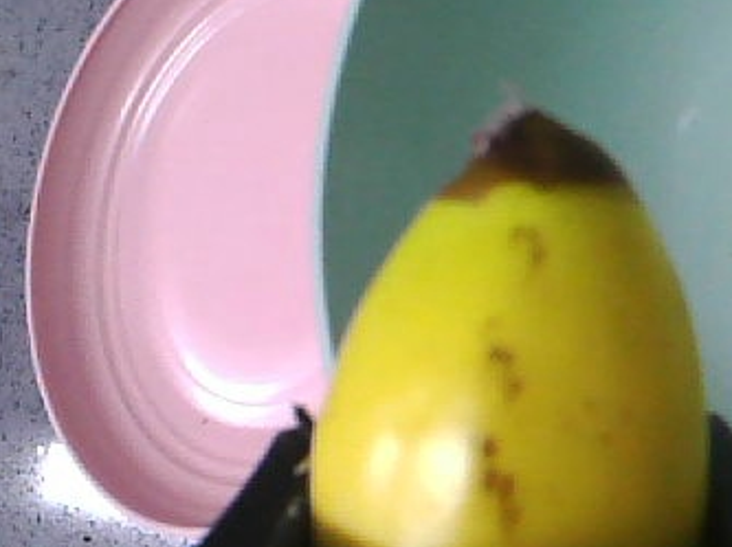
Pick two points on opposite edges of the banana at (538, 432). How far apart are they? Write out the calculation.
Physical size: about 3.5 cm
Edge pixels: (315, 432), (706, 432)
Apparent size = 706 - 315 = 391 px
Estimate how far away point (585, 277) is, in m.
0.092
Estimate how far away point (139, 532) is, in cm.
37.3
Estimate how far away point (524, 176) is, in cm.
9.7
